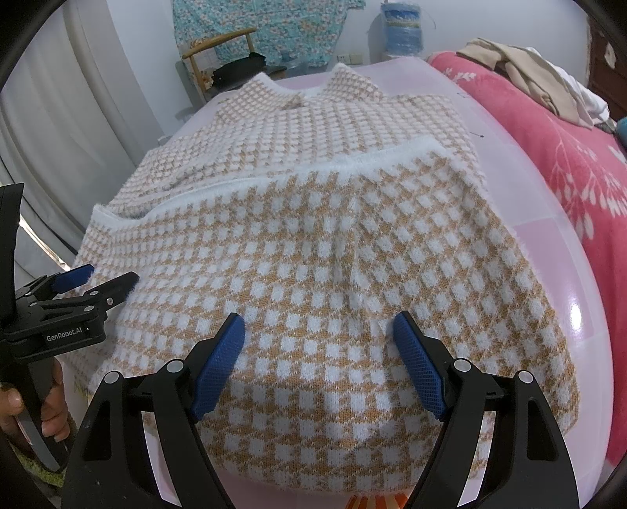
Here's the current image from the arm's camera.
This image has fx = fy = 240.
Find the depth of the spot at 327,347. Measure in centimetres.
10.8 centimetres
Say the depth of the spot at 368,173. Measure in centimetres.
12.8 centimetres
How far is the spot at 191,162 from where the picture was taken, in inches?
8.7 inches
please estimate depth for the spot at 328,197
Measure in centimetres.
12.8 centimetres
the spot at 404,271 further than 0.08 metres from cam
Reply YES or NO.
YES
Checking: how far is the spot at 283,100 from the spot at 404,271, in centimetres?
30.0 centimetres
